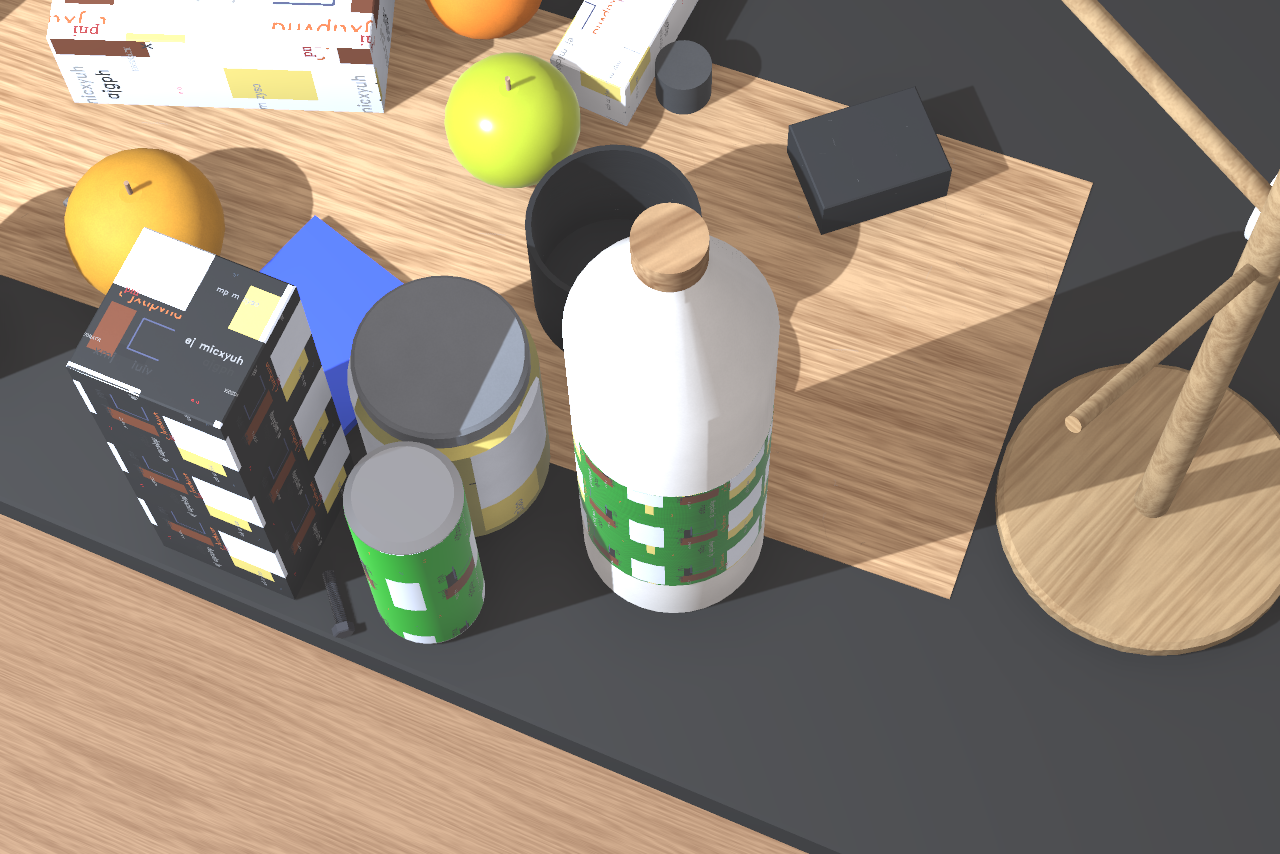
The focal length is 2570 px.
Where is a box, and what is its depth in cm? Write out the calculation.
Position in the image: (868, 160)
Edges: (799, 181), (937, 138)
Span in the image = sqrt((937 - 799)^2 + (181 - 138)^2) = 145 px
Actual span: about 7.3 cm
Distance from the camera = focal length * actual span / span in the image = 2570 * 7.3 / 145 = 129.4 cm
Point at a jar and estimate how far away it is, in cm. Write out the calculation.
Position in the image: (456, 390)
Edges: (358, 425), (542, 388)
Span in the image = sqrt((542 - 358)^2 + (425 - 388)^2) = 188 px
Actual span: about 8.4 cm
Distance from the camera = focal length * actual span / span in the image = 2570 * 8.4 / 188 = 114.8 cm
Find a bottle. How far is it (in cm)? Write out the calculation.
Position in the image: (672, 410)
Edges: (569, 400), (772, 415)
Span in the image = sqrt((772 - 569)^2 + (415 - 400)^2) = 204 px
Actual span: about 8.5 cm
Distance from the camera = focal length * actual span / span in the image = 2570 * 8.5 / 204 = 107.1 cm
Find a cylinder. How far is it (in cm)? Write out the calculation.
Position in the image: (683, 77)
Edges: (683, 40), (683, 114)
Span in the image = 114 - 40 = 74 px
Actual span: about 3.8 cm
Distance from the camera = focal length * actual span / span in the image = 2570 * 3.8 / 74 = 132.0 cm
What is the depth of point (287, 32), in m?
1.287
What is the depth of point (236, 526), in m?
1.166
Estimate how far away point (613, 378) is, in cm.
101.5
